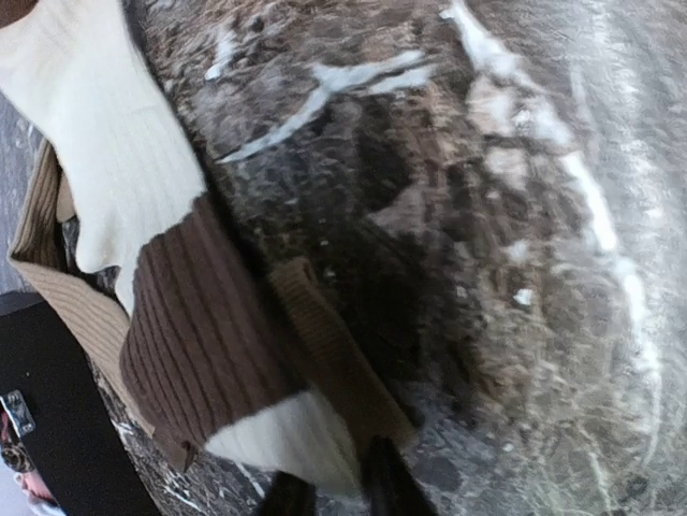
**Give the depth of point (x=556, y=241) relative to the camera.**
About 7.4 cm.

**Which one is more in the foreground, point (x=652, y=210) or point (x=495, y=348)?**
Point (x=652, y=210).

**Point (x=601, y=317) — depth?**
About 7.2 cm.

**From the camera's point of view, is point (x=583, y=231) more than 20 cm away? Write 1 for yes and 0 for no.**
0

